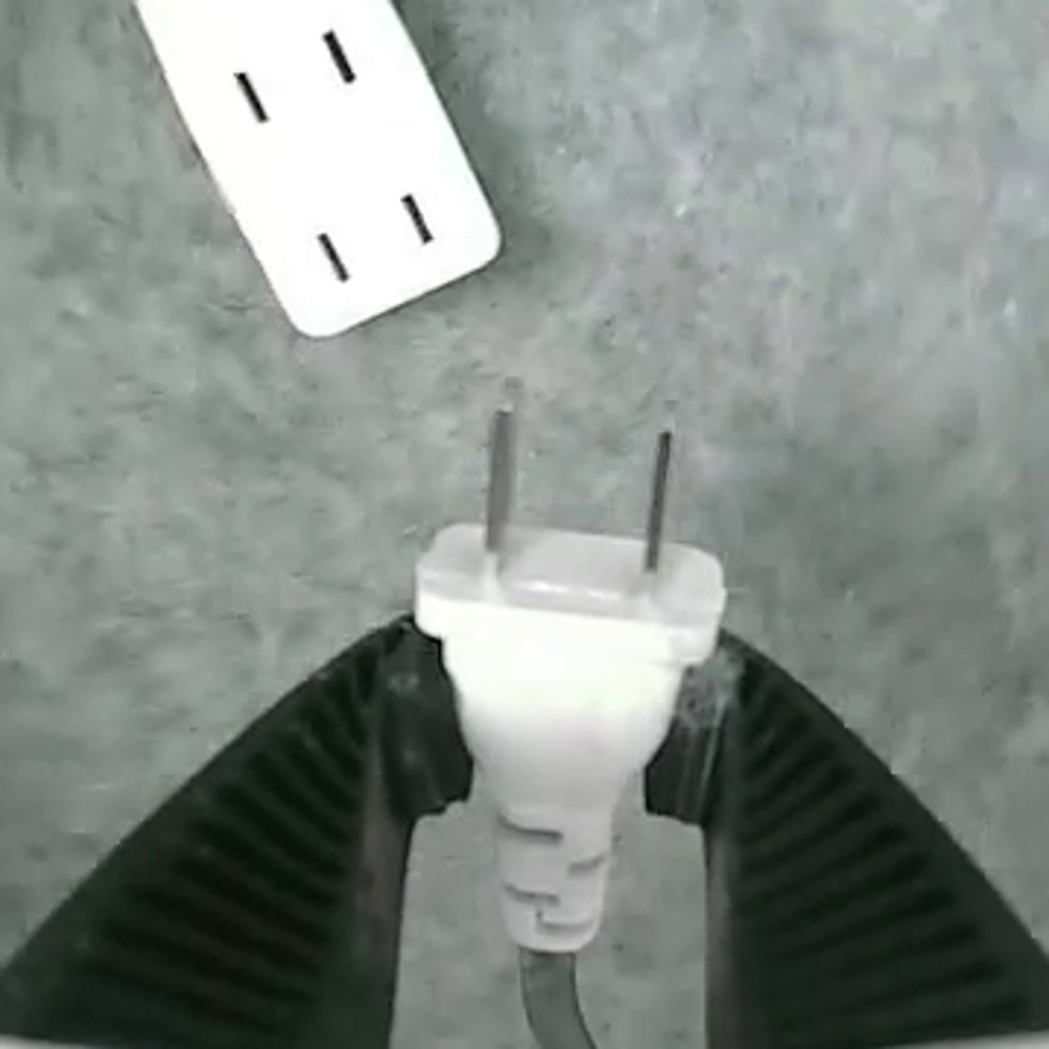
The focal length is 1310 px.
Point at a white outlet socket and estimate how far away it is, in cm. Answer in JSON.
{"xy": [314, 112], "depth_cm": 16.7}
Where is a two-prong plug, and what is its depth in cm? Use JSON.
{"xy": [568, 618], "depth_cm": 10.8}
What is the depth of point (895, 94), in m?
0.199
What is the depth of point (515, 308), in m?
0.201
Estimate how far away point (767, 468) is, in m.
0.217
